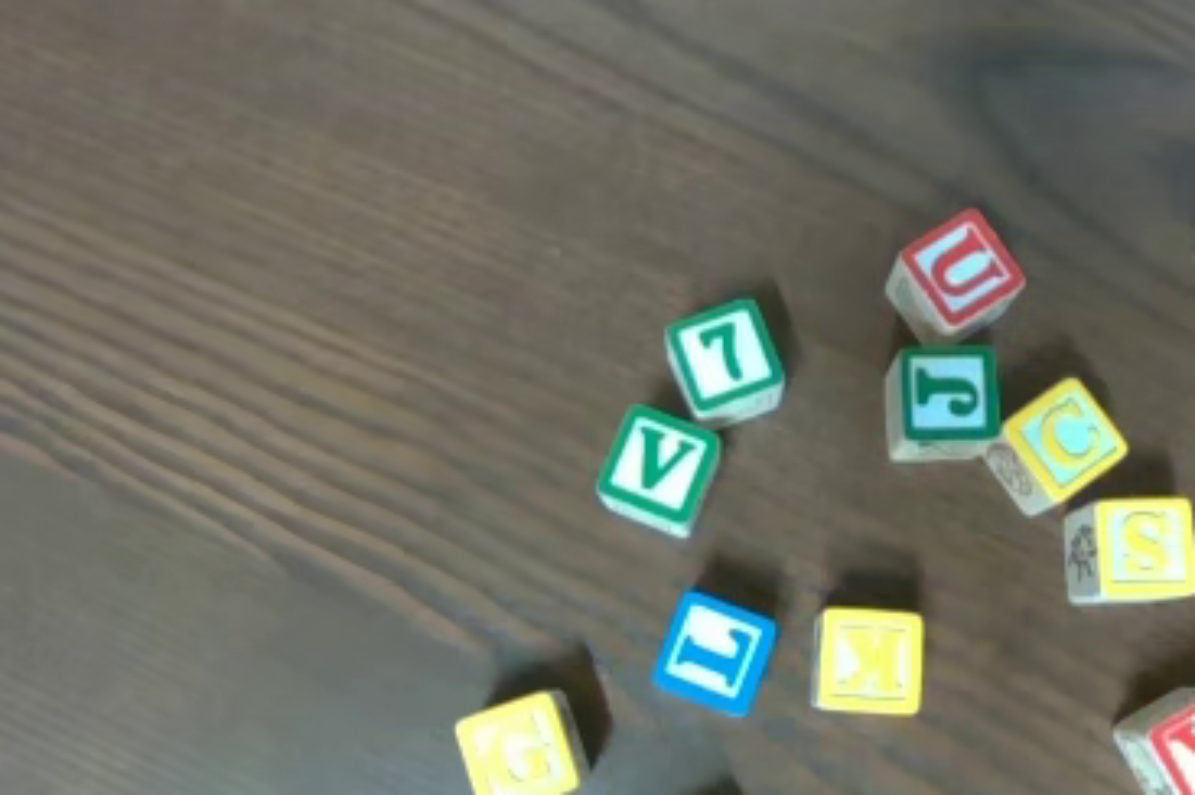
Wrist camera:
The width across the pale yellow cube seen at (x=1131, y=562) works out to 37 millimetres.
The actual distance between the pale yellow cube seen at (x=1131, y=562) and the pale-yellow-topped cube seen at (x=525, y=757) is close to 191 millimetres.
